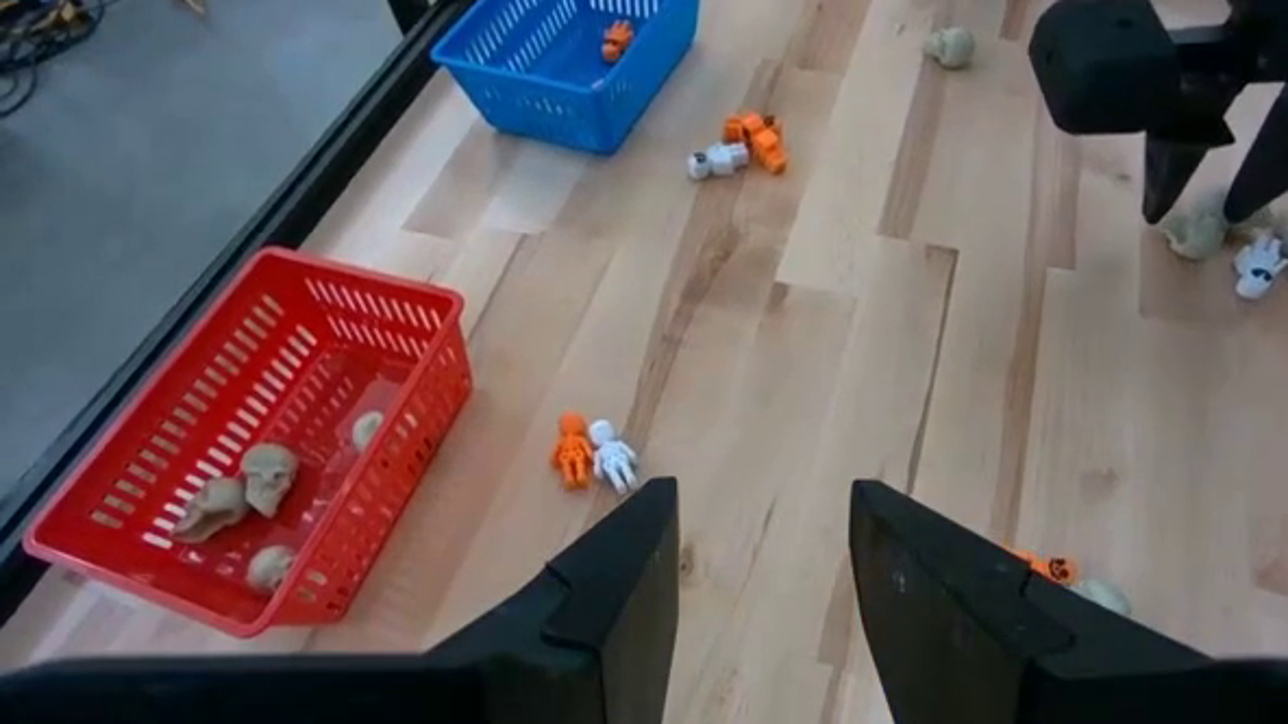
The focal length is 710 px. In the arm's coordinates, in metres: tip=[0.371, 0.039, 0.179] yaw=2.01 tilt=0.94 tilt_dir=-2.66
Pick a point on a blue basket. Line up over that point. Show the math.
Blue basket: pixel (553, 96)
Spot straight below the gripper: (765, 709)
Offset right in the picture ~ -0.100 m
Offset up in the picture ~ 0.301 m
Picture right, in the arm's axes = (cos(yaw), sin(yaw)) = (cos(2.01), sin(2.01)) = (-0.425, 0.905)
Picture up, in the arm's axes = (-sin(yaw), cos(yaw)) = (-0.905, -0.425)
Move = offset right * picture right + offset up * picture up = -0.100 * (-0.425, 0.905) + 0.301 * (-0.905, -0.425) = (-0.230, -0.218) m
New position = tip + move = (0.371, 0.039) + (-0.230, -0.218) = (0.141, -0.179) m
Length of the move = sqrt((-0.230)**2 + (-0.218)**2) = 0.317 m
Already lined up (within 0.02 m)? 0.317 >= 0.02, so no
